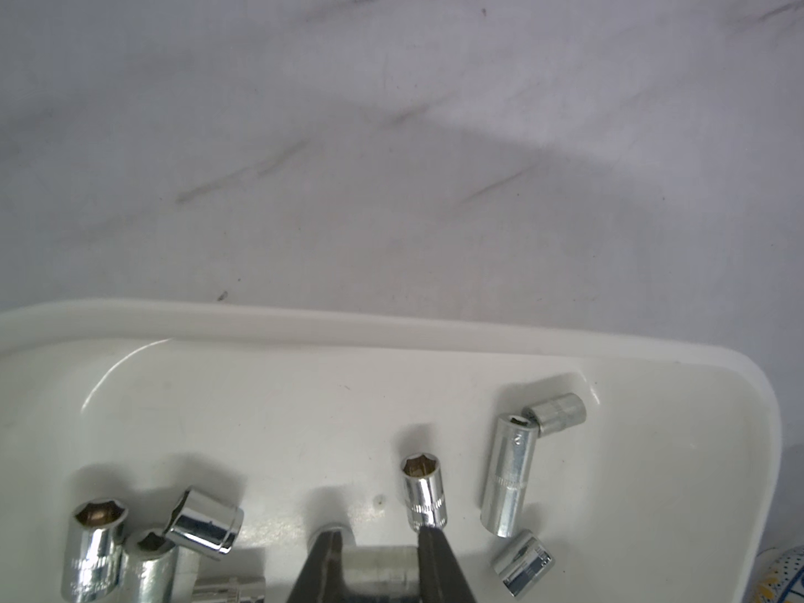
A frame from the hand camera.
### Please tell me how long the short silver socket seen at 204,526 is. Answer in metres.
0.023 metres

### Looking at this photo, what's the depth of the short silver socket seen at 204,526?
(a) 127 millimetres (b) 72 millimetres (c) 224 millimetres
(a) 127 millimetres

